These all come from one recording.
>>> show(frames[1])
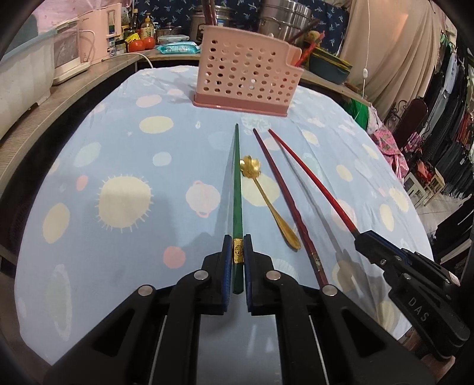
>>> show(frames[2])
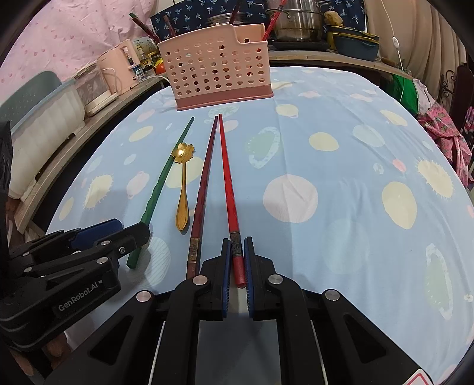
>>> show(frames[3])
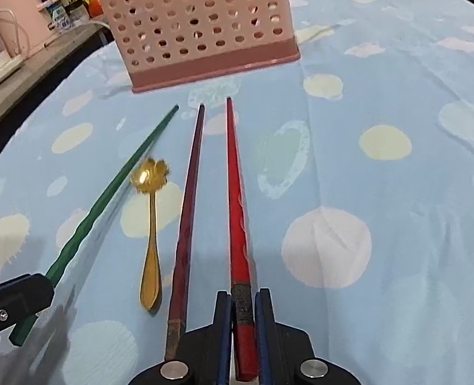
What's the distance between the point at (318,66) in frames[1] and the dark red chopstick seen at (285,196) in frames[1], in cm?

86.4cm

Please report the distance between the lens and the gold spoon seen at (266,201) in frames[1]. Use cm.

19.2cm

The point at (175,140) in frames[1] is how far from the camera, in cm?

22.5cm

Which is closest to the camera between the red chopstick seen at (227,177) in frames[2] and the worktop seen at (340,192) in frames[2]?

the worktop

